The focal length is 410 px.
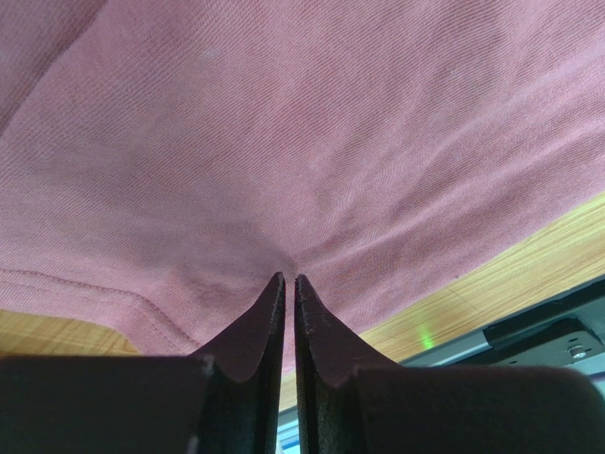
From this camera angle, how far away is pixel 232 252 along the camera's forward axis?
138 mm

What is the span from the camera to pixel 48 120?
0.084m

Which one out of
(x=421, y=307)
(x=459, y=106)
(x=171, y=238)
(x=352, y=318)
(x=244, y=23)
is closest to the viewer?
(x=244, y=23)

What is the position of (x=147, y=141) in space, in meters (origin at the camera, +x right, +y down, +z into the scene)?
(-0.036, -0.020, 0.094)

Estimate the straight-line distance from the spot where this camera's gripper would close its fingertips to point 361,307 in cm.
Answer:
3.6

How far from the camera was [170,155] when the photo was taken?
0.099 metres

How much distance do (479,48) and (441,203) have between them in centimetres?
5.4

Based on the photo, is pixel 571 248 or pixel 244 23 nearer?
pixel 244 23

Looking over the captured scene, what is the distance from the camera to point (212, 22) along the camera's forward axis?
77 mm

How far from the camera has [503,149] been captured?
0.398ft

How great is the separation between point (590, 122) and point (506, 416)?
0.392 feet

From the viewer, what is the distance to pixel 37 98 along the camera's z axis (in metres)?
0.080

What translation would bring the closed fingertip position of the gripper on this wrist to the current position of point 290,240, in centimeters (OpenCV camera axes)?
(0.0, -1.6, -1.1)

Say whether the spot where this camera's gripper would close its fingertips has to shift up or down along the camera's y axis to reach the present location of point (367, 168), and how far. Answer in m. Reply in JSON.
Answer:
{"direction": "up", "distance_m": 0.037}

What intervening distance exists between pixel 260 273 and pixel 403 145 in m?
0.069

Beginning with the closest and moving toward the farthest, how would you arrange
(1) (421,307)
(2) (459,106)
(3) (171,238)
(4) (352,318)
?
1. (2) (459,106)
2. (3) (171,238)
3. (4) (352,318)
4. (1) (421,307)

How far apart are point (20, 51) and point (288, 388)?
0.235 m

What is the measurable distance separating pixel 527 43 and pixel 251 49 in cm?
6.2

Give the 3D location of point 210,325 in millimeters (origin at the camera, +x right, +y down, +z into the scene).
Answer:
(-35, 38, 155)

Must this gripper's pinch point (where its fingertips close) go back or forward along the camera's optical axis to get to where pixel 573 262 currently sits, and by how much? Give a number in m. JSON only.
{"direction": "forward", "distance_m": 0.050}

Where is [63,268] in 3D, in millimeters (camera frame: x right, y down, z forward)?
(-73, 13, 123)

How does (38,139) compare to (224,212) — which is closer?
(38,139)

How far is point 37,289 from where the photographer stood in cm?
12.5

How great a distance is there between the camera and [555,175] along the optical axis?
0.133 meters

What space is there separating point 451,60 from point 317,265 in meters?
0.083

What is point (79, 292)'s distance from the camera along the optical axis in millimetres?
133

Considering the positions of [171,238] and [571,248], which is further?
[571,248]
